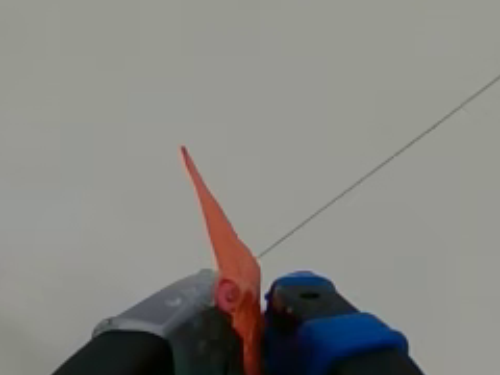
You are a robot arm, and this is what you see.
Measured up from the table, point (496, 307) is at 0.0 cm.
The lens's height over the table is 26.1 cm.
